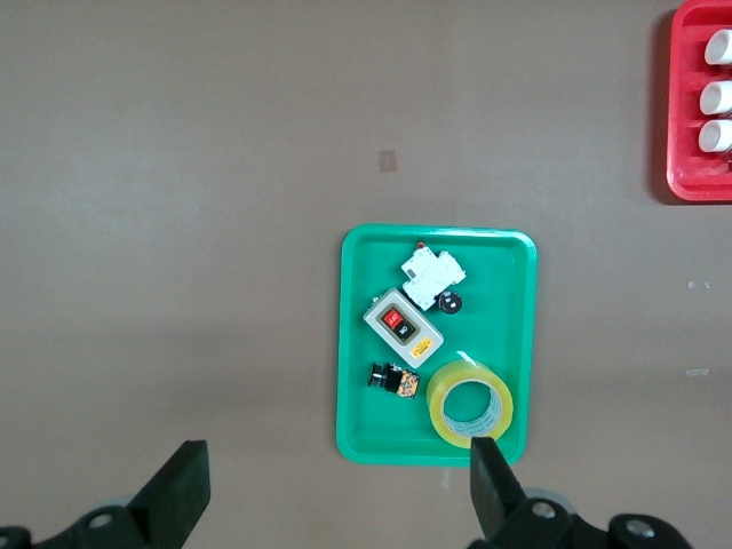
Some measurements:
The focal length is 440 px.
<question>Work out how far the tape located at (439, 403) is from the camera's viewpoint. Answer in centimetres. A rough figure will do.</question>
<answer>Around 59 cm.</answer>
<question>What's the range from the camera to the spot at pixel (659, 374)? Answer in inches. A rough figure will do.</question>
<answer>Approximately 25 in.</answer>
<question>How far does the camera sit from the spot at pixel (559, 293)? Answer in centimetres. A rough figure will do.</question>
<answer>About 63 cm.</answer>
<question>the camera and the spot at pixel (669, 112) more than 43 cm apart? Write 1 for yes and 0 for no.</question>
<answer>1</answer>
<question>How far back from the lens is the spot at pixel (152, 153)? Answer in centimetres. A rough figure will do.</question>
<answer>Close to 60 cm.</answer>
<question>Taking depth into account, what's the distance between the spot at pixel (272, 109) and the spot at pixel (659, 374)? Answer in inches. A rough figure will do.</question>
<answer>Best guess: 26 in.</answer>
